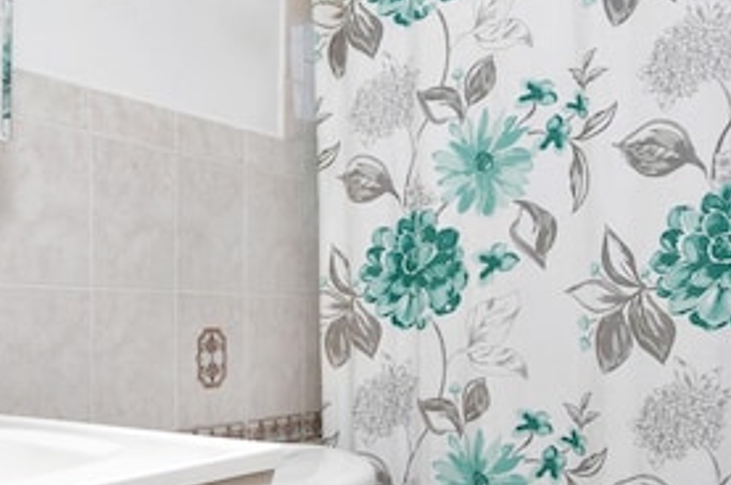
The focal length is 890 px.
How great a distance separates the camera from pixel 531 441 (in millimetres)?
1423

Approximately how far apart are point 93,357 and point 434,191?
0.63 m

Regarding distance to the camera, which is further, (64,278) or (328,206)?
(328,206)

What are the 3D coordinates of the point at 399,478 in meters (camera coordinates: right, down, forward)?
(0.06, 0.42, 1.54)

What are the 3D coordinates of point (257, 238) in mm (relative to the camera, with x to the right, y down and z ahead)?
(-200, -5, 1618)

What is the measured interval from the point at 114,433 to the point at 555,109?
85 cm

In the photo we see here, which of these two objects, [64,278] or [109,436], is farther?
[64,278]

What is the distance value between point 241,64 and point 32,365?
699 mm

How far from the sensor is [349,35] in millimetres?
1663

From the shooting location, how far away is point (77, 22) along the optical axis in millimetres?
1305

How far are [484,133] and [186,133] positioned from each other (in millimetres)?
495

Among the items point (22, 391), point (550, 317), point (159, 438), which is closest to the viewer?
point (159, 438)

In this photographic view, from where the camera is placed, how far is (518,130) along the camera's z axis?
57.9 inches

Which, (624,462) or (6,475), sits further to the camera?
(624,462)

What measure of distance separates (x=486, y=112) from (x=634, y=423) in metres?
0.55

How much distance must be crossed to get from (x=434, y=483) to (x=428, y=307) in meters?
0.30

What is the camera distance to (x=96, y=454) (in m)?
0.90

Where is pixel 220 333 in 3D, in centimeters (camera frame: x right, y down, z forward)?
(-25, 16, 151)

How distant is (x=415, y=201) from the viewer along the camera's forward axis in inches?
61.4

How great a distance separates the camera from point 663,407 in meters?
1.32

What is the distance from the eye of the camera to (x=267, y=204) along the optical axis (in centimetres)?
165

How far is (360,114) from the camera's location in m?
1.64

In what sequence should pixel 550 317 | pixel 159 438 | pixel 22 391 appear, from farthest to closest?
pixel 550 317 > pixel 22 391 > pixel 159 438
